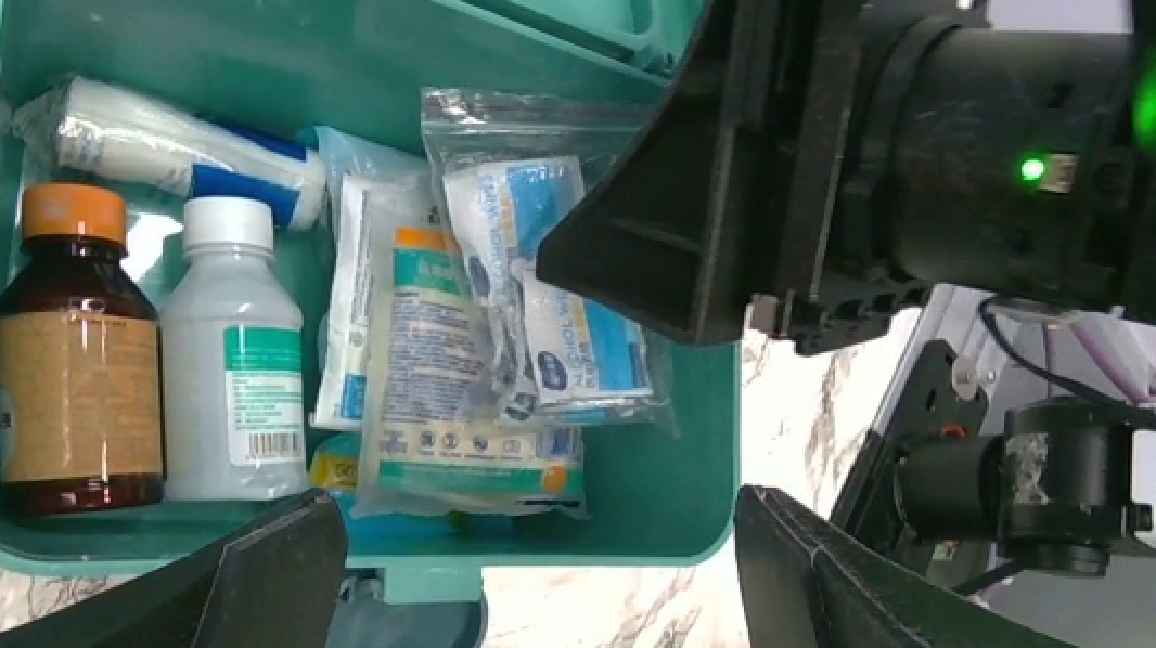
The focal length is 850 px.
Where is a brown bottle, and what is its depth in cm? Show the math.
Location: (76, 334)
Opposite edges: (70, 186), (83, 511)
Apparent size = √((83 - 70)² + (511 - 186)²) = 325 px
True size ≈ 9.7 cm
Depth = focal length · true size / apparent size = 850 · 9.7 / 325 = 25.4 cm
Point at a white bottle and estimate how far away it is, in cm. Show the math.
Location: (230, 321)
Opposite edges: (228, 197), (236, 498)
Apparent size = √((236 - 228)² + (498 - 197)²) = 301 px
True size ≈ 9.9 cm
Depth = focal length · true size / apparent size = 850 · 9.9 / 301 = 28.0 cm
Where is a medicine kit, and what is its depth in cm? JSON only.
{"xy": [246, 14], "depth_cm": 23.8}
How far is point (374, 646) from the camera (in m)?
0.227
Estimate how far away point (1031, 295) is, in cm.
18.0
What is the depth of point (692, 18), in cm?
31.7
